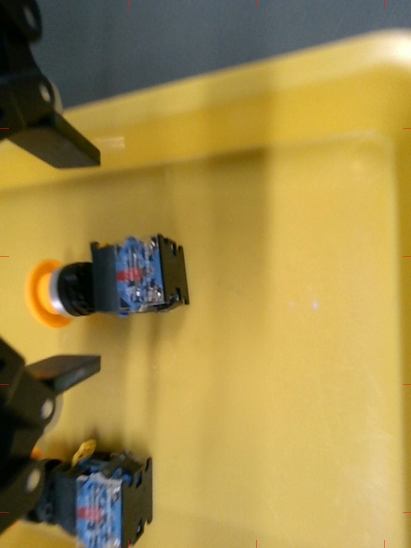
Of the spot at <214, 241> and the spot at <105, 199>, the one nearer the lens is the spot at <214, 241>.
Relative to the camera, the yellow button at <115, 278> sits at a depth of 16.0 centimetres.
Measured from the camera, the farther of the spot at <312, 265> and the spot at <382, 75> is the spot at <312, 265>.
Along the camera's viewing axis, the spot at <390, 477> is 13.7 centimetres out.
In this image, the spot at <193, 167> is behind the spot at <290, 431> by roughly 3.0 centimetres.
